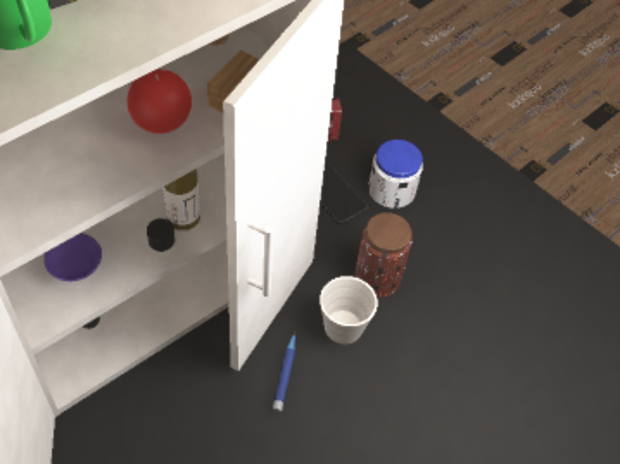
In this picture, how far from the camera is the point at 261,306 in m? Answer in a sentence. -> It's roughly 1.31 m from the lens.
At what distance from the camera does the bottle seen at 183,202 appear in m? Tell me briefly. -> Roughly 1.20 m.
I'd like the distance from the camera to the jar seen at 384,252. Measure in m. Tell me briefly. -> Depth: 1.35 m.
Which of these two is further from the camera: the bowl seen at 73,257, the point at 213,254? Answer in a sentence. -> The point at 213,254 is deeper.
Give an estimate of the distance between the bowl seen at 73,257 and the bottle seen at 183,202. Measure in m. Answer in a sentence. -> My estimate is 0.18 m.
